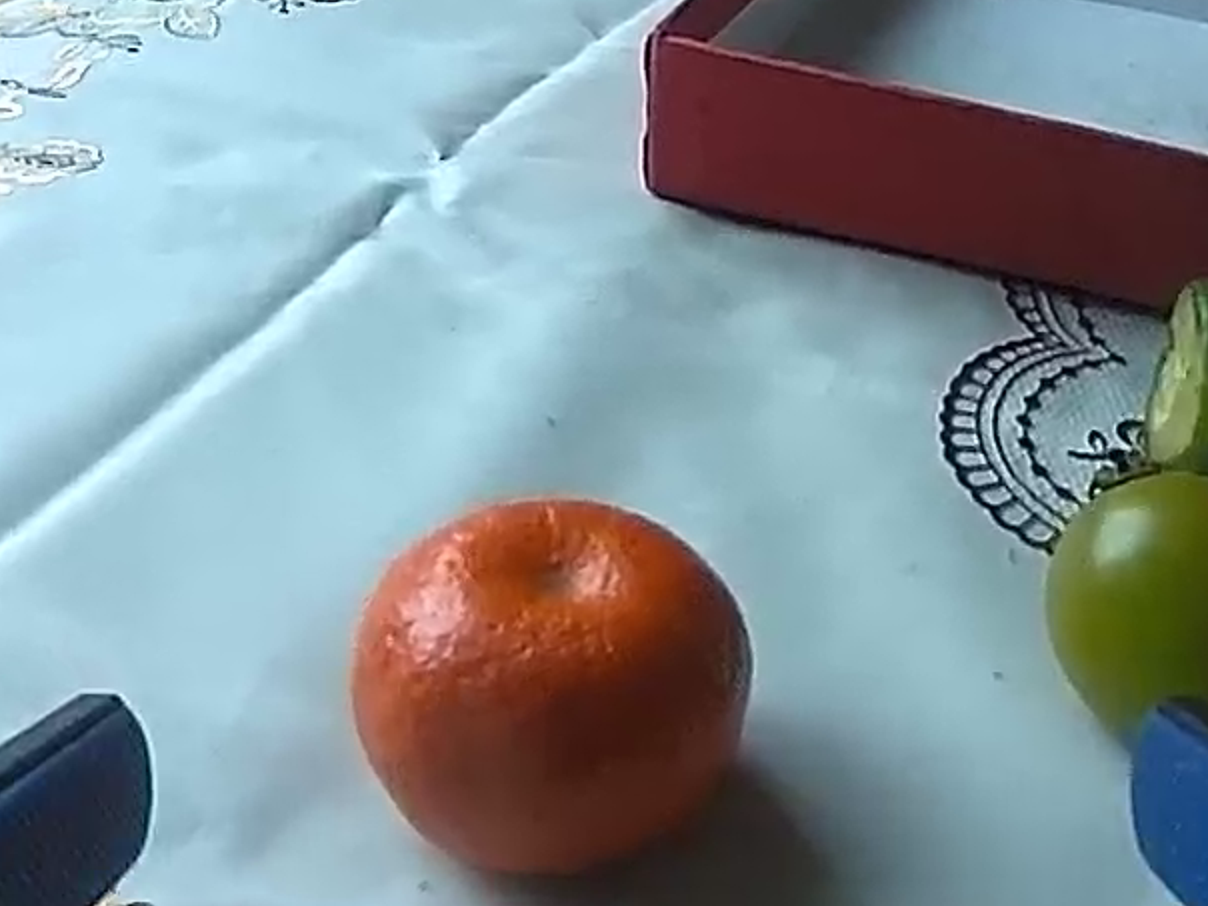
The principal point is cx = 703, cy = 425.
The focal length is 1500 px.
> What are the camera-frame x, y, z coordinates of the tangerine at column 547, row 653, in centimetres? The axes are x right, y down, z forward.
(-1.0, 3.2, 15.3)
